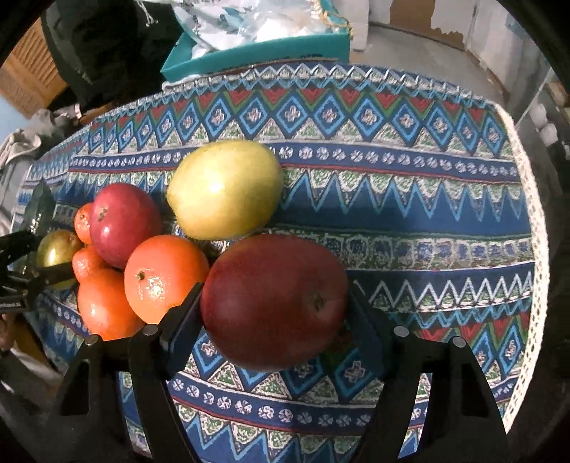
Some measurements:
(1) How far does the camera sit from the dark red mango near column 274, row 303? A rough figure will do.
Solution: Approximately 3 inches.
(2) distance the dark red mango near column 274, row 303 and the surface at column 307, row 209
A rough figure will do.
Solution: Estimated: 4 inches.
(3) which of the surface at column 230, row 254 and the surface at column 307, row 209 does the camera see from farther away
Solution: Probably the surface at column 307, row 209.
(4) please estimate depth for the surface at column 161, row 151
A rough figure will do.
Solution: Maybe 8 inches.
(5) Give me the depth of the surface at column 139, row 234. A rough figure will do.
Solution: Somewhere near 6 inches.
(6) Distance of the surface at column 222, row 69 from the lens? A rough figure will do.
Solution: 12 inches from the camera.
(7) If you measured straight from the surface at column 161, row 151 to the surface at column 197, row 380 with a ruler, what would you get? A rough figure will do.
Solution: 9 inches or so.
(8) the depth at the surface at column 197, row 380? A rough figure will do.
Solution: I'd say 5 inches.
